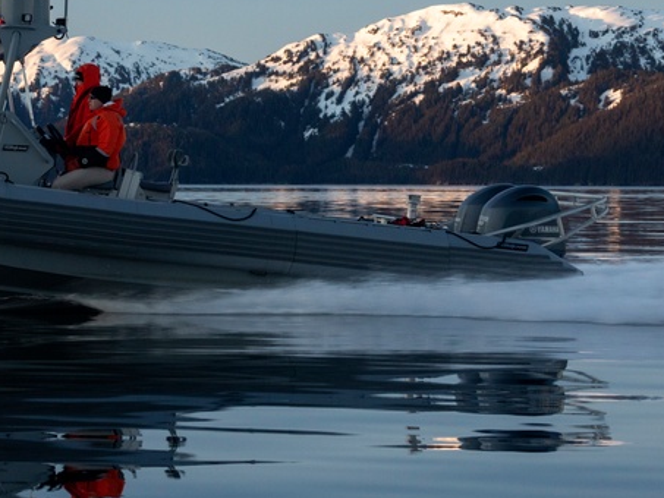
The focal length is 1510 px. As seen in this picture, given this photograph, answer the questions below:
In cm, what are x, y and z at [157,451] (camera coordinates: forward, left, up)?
(753, 87, -102)

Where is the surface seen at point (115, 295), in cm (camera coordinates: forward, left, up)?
(1581, 228, -49)

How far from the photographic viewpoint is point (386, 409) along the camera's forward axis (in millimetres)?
9275

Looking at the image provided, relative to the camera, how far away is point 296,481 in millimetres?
6781

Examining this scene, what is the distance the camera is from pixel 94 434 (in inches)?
317

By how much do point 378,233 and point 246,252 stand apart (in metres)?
1.45

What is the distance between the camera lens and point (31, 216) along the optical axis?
48.7ft

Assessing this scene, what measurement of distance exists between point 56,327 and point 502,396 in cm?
638

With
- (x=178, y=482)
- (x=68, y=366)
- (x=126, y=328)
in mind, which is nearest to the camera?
(x=178, y=482)

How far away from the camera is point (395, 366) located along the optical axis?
11.6 metres

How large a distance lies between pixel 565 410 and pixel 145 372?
3.33 meters

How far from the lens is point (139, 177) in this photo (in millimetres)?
15603

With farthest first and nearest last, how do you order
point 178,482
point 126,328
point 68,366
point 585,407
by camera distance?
1. point 126,328
2. point 68,366
3. point 585,407
4. point 178,482

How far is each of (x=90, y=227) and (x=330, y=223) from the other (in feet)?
8.90

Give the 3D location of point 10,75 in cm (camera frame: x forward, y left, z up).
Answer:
(1548, 332, 180)

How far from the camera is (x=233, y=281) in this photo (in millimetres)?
16007

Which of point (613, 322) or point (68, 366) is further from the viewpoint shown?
point (613, 322)

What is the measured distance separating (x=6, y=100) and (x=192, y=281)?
2.70 meters

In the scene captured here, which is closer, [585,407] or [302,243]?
[585,407]

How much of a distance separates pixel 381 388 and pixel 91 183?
6.04 metres

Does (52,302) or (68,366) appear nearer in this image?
(68,366)

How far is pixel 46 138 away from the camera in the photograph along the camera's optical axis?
1585 centimetres

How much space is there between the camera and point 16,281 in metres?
15.5
